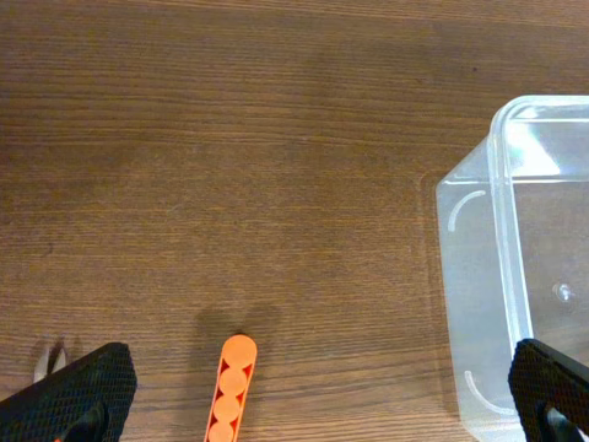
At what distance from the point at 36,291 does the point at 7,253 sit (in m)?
0.03

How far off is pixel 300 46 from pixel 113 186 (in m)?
0.16

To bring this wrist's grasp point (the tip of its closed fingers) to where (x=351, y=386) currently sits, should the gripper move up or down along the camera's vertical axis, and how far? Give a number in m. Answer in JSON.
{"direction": "down", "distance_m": 0.068}

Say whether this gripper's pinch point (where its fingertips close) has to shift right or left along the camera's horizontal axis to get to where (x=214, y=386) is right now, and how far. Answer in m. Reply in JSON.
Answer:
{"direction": "left", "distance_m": 0.054}

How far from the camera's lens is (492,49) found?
0.976ft

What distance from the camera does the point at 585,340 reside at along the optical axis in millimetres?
252

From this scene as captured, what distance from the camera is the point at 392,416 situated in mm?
239

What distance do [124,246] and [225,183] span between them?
0.07 meters

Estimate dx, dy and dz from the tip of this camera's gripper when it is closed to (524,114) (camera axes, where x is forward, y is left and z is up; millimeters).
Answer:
(86, -103, 85)

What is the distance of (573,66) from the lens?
29.7 centimetres

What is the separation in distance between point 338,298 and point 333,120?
0.12 m

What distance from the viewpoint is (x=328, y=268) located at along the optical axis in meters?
0.26

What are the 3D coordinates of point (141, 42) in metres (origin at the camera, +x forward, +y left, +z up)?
(0.287, 0.106, 0.125)

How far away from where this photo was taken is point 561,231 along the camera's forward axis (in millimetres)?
267

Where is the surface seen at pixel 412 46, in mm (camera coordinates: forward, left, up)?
(295, -90, 133)

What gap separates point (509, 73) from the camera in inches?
11.56

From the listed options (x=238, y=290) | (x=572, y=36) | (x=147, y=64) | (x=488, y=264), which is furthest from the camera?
(x=572, y=36)

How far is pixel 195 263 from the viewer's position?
0.26 metres

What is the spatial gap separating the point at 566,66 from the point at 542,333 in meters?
0.21

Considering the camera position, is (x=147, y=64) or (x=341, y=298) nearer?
(x=341, y=298)

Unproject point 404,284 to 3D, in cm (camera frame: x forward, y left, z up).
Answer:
(25.6, -7.2, -4.1)

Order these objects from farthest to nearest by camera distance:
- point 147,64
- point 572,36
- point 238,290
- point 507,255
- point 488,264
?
point 572,36, point 147,64, point 238,290, point 488,264, point 507,255

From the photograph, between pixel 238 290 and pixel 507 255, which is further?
pixel 238 290

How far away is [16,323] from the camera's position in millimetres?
244

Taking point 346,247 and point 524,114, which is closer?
point 524,114

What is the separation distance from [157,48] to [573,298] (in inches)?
13.27

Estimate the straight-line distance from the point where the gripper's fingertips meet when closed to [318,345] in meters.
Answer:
0.16
